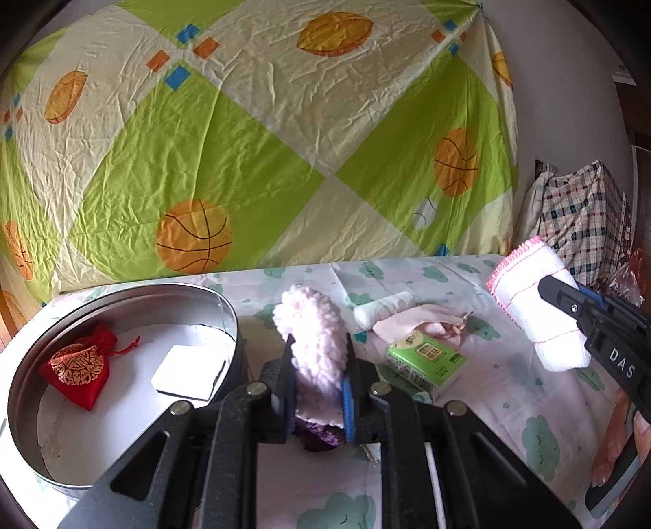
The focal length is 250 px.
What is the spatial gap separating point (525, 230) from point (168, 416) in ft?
2.665

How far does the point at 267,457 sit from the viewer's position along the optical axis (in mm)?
145

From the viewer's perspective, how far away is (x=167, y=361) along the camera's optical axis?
0.627ft

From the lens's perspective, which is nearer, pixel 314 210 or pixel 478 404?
pixel 478 404

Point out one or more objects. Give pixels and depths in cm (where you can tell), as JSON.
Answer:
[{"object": "round metal tin", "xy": [228, 309]}, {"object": "small white roll", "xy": [385, 309], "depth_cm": 28.8}, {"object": "cloud-print tablecloth", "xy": [509, 391], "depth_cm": 17.4}, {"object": "green tissue pack", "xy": [425, 358], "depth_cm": 20.1}, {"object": "pink drawstring bag", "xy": [419, 324], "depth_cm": 25.1}]

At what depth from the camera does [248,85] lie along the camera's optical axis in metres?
0.303

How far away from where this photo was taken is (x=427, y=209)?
0.482 metres

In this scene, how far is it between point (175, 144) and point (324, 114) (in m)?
0.253

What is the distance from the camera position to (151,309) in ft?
0.900

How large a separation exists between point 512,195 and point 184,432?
2.320 feet

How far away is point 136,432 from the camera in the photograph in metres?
0.138

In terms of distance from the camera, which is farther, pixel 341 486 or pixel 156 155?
pixel 156 155

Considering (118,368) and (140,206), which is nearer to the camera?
(118,368)

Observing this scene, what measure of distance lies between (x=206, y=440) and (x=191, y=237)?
402 mm

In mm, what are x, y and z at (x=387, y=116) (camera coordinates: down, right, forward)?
(-295, 126, 373)

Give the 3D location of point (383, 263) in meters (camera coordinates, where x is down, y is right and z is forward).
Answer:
(-0.030, 0.131, 0.488)

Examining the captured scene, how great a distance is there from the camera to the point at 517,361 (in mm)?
207

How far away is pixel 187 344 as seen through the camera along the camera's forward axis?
25.7 cm
